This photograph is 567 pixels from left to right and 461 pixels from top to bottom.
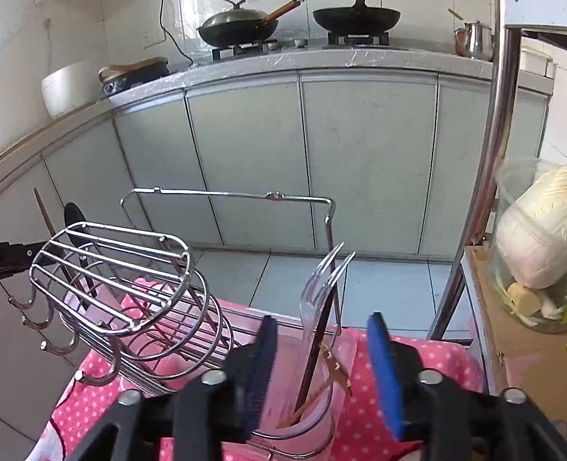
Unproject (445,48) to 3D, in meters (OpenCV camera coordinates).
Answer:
(0.696, -0.847, 0.980)

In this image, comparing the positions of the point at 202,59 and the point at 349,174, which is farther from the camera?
the point at 202,59

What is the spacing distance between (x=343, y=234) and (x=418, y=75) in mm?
631

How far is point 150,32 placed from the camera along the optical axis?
1256mm

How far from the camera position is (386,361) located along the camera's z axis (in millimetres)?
88

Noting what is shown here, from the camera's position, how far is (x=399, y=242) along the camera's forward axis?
40.91 inches

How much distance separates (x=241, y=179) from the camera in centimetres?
104.2

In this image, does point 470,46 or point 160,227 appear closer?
point 470,46

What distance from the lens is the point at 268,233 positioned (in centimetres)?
117.2

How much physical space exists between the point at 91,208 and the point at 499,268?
123.9 cm

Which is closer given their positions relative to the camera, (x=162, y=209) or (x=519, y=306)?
(x=519, y=306)

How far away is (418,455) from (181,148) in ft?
3.618

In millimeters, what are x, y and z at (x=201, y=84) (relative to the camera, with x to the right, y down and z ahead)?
(-283, -480, 855)

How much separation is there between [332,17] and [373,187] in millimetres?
625

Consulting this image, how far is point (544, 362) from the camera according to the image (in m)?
0.216

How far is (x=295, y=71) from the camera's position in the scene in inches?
30.18

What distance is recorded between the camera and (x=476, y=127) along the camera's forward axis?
699 millimetres
